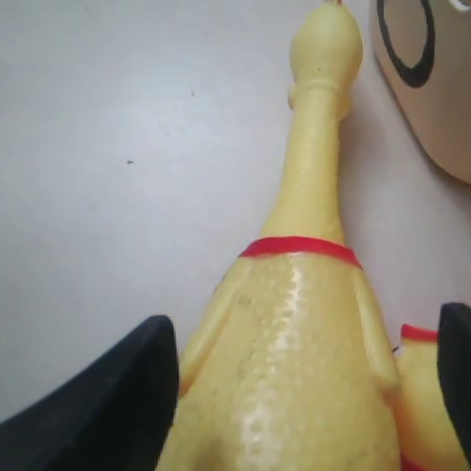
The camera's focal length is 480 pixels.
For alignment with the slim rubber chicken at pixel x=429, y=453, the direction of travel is right.
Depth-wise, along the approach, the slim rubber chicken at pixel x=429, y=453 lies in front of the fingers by 1 inch.
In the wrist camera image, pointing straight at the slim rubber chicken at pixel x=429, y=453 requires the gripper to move down.
